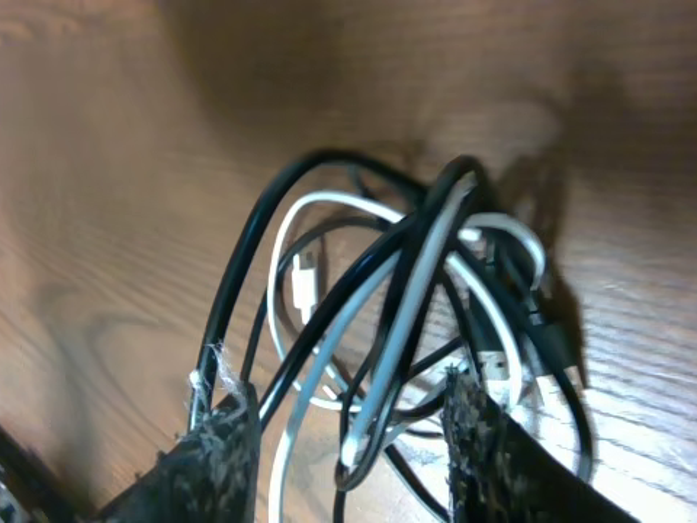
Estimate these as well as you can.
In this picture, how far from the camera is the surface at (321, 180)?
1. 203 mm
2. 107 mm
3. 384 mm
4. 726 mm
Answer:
1.
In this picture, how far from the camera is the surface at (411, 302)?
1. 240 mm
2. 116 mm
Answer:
2.
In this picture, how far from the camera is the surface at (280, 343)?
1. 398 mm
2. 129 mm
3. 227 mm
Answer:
3.
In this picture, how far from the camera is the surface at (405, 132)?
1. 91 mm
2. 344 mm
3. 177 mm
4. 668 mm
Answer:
3.
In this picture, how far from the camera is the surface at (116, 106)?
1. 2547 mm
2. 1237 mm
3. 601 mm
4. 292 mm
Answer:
4.
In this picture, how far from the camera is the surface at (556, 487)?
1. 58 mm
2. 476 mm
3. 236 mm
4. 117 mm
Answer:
1.
